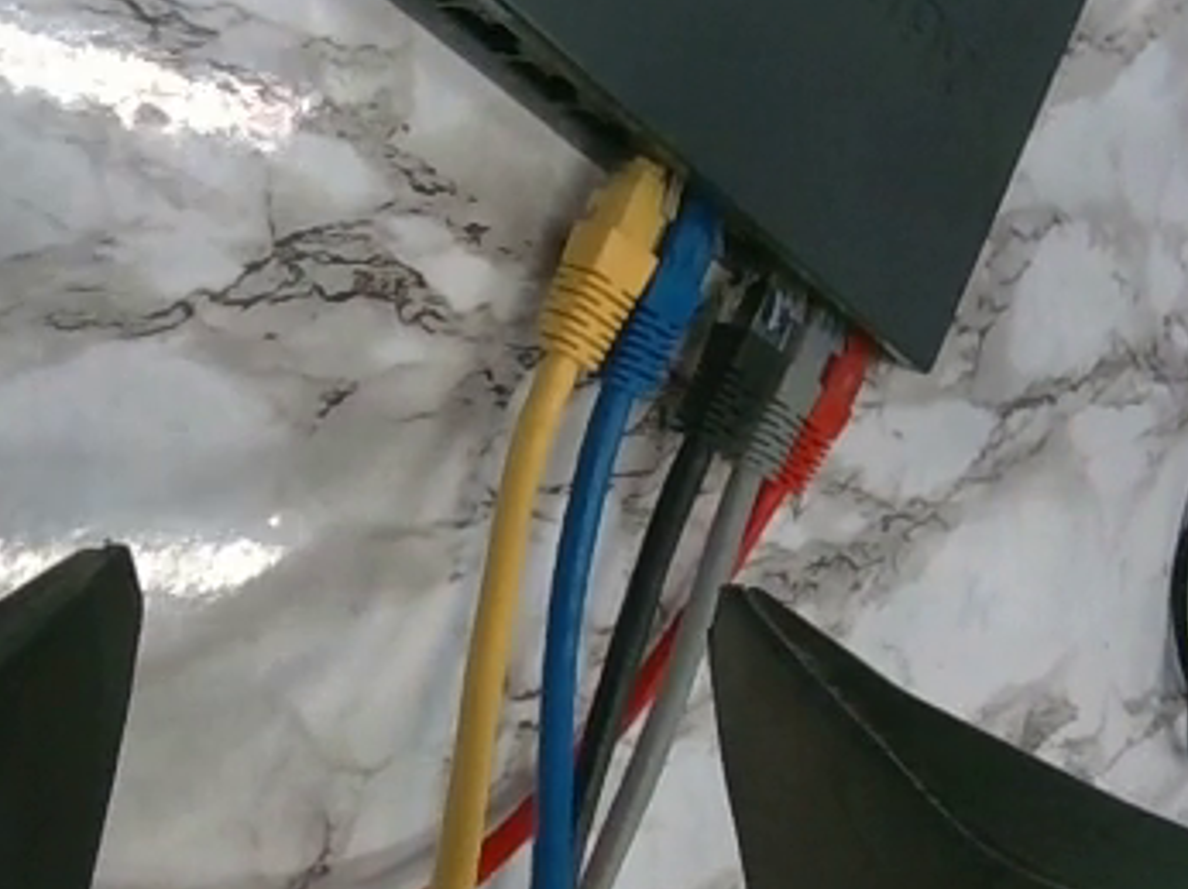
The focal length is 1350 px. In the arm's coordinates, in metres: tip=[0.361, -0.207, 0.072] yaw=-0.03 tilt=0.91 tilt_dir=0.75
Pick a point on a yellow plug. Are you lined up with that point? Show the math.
Yellow plug: at (612, 245)
Going straight down, the gripper lands at: (154, 496)
Error right in the picture ≈ 0.074 m
Error up in the picture ≈ 0.030 m
Picture right, in the arm's axes = (cos(yaw), sin(yaw)) = (cos(-0.03), sin(-0.03)) = (1.000, -0.030)
Picture up, in the arm's axes = (-sin(yaw), cos(yaw)) = (0.030, 1.000)
Move = error right × picture right + error up × picture up = 0.074 × (1.000, -0.030) + 0.030 × (0.030, 1.000) = (0.075, 0.028) m
Target = tip + move = (0.361, -0.207) + (0.075, 0.028) = (0.436, -0.179) m
Length of the move = √(0.075² + 0.028²) = 0.080 m
Lined up (within 0.02 m)? 0.080 ≥ 0.02, so no
